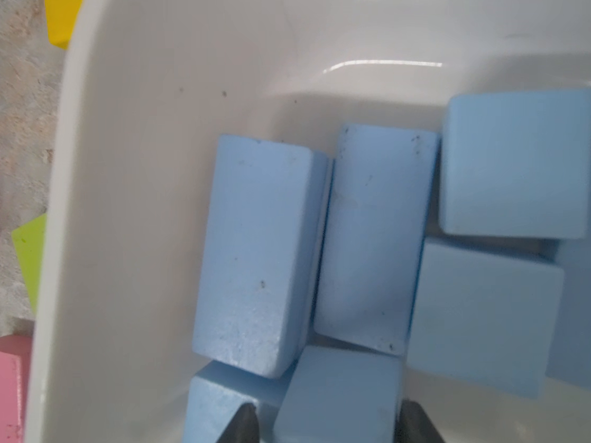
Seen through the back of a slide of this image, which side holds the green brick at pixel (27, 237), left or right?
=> right
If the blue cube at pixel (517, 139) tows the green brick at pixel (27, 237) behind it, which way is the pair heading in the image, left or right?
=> right
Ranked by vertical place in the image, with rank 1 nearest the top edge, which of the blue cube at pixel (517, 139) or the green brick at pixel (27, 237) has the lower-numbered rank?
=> the blue cube
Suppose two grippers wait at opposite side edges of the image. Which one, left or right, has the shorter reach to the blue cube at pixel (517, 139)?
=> right
